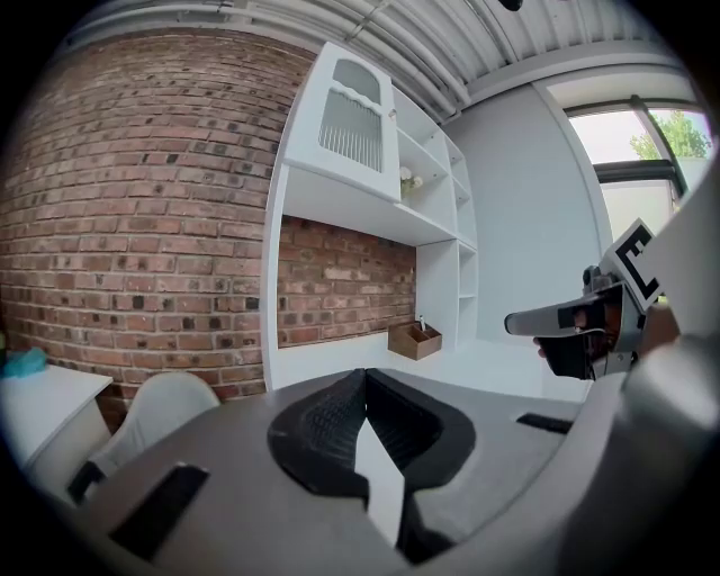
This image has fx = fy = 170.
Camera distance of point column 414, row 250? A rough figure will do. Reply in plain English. About 98 cm from the camera.
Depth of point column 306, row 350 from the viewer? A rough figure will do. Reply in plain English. Approximately 52 cm.
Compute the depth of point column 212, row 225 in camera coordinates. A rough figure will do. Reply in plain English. Approximately 41 cm.
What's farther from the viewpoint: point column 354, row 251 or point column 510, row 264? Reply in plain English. The more distant is point column 510, row 264.
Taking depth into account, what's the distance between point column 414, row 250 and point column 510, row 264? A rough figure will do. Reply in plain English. approx 65 cm
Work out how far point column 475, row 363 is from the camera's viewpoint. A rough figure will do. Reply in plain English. I'd say 56 cm.
